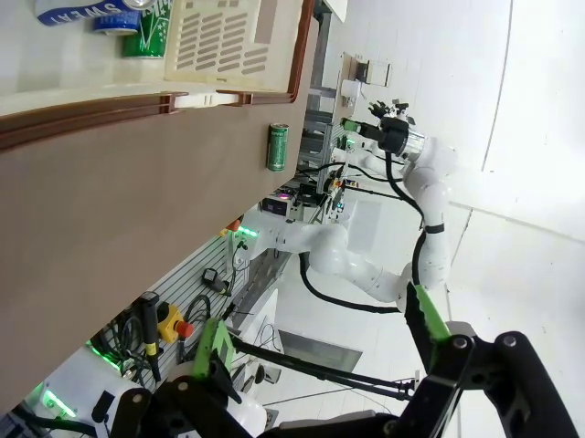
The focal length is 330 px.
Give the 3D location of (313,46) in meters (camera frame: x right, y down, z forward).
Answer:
(0.074, -0.626, 1.050)

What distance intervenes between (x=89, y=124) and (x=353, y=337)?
403.2 cm

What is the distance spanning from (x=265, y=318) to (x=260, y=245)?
46.2 centimetres

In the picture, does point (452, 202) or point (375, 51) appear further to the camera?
point (452, 202)

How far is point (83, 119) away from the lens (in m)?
0.129

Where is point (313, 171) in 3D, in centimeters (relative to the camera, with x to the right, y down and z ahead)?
(17.9, -46.9, 289.9)

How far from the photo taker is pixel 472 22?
3.322 m

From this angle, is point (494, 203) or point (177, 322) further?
point (494, 203)

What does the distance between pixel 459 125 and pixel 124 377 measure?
14.622 feet

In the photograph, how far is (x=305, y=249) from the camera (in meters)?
1.123

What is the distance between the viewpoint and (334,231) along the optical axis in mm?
1067

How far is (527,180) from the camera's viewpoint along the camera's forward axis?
378.3 centimetres

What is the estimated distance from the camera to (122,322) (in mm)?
627

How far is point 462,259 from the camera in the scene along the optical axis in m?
4.471

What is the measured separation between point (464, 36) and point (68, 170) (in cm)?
465.2

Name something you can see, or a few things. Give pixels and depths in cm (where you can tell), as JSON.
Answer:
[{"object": "green can", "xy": [147, 30], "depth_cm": 30.8}, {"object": "blue can", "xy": [79, 10]}]

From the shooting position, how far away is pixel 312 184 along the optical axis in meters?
3.045

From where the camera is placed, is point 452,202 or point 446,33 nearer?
point 446,33
